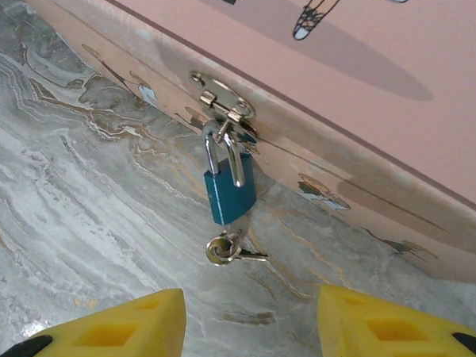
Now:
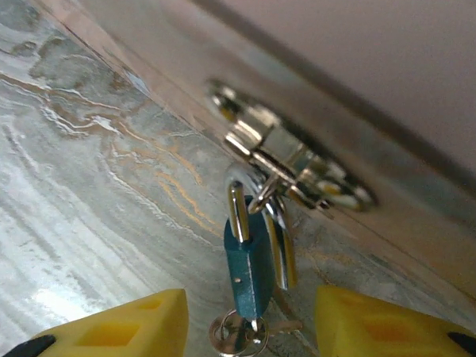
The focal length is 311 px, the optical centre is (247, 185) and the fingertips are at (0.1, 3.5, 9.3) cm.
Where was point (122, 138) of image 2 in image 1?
[144, 140]
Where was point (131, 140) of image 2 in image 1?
[150, 141]
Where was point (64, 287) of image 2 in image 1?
[105, 243]
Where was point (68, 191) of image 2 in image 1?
[107, 177]
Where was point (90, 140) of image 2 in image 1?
[121, 142]
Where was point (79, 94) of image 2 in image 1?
[113, 112]
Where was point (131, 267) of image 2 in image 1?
[151, 226]
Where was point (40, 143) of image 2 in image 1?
[87, 146]
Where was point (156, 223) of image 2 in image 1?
[168, 195]
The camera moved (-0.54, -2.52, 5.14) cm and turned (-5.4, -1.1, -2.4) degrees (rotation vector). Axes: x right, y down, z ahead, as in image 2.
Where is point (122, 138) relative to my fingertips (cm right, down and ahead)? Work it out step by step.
Same point in image 1: (144, 140)
Lens distortion: small
With the camera's turn undone = (144, 140) rotated by (5.4, 1.1, 2.4) degrees = (151, 106)
Disparity in y = 106 - 138 = -32 px
Pixels from centre = 106 - 185 = -79 px
Depth = (focal length × move down - pixels from centre × move ahead) / disparity = (311 × (-2.52) - (-79) × 5.14) / (-32) = (-783.72 - (-406.06)) / (-32) = -377.66 / (-32) = 11.8 cm
Right of the camera = (x - centre x) × depth / focal length = (122 - 247) × 11.8 / 311 = -4.7 cm
Down from the camera = (y - centre y) × depth / focal length = (138 - 185) × 11.8 / 311 = -1.8 cm
From the fingertips = (right, down, depth) - fingertips = (-4.7, -1.8, 11.8) - (0.1, 3.5, 9.3) = (-4.8, -5.3, 2.5) cm
Between the fingers? no
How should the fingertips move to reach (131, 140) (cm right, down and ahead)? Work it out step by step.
Same point in image 1: (150, 141)
Lens distortion: small
With the camera's turn undone = (150, 141) rotated by (5.4, 1.1, 2.4) degrees = (157, 107)
Disparity in y = 107 - 140 = -33 px
Pixels from centre = 107 - 185 = -78 px
Depth = (focal length × move down - pixels from centre × move ahead) / disparity = (311 × (-2.52) - (-78) × 5.14) / (-33) = (-783.72 - (-400.92)) / (-33) = -382.8 / (-33) = 11.6 cm
Right of the camera = (x - centre x) × depth / focal length = (131 - 247) × 11.6 / 311 = -4.3 cm
Down from the camera = (y - centre y) × depth / focal length = (140 - 185) × 11.6 / 311 = -1.7 cm
From the fingertips = (right, down, depth) - fingertips = (-4.3, -1.7, 11.6) - (0.1, 3.5, 9.3) = (-4.4, -5.2, 2.3) cm
Between the fingers? no
